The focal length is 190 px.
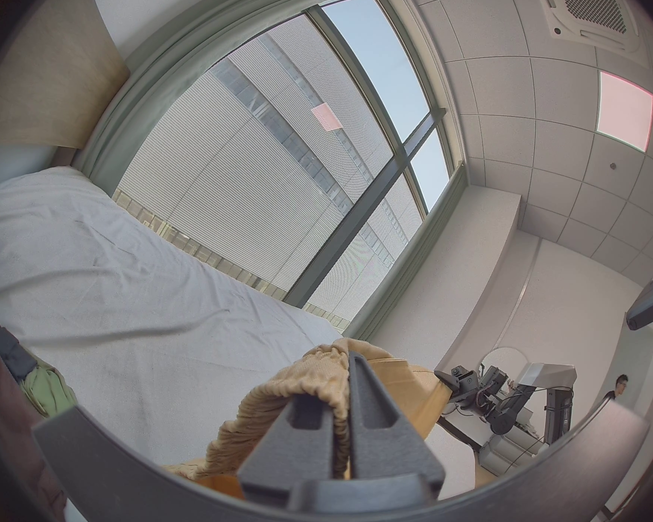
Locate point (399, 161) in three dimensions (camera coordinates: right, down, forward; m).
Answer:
(0.650, -0.902, 1.540)

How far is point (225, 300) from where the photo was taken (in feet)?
2.455

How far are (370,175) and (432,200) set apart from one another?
1.131m

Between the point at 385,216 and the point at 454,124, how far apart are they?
146.7cm

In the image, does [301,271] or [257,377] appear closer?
[257,377]

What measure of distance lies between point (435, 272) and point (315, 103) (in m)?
2.014

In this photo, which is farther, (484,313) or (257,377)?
(484,313)

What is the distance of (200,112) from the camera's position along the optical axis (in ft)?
2.404

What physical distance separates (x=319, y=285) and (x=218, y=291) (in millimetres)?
828

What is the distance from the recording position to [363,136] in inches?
53.34

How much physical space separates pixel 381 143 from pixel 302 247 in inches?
44.50

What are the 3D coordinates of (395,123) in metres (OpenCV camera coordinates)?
(0.622, -1.273, 1.465)

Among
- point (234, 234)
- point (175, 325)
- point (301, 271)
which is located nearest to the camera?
point (175, 325)

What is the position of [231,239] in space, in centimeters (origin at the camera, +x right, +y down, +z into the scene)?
(-58.8, -12.6, 111.8)

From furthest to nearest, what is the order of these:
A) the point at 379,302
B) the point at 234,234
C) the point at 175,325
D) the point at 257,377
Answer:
the point at 379,302 → the point at 234,234 → the point at 257,377 → the point at 175,325

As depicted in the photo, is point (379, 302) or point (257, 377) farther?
point (379, 302)

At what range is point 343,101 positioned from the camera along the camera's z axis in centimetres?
114.4

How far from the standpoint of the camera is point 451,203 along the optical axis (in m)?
2.096

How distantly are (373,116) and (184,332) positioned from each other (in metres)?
1.824

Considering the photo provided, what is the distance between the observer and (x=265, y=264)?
51.92 inches

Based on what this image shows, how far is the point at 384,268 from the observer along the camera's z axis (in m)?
2.014

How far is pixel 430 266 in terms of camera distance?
206.4 centimetres

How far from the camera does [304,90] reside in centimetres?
97.8
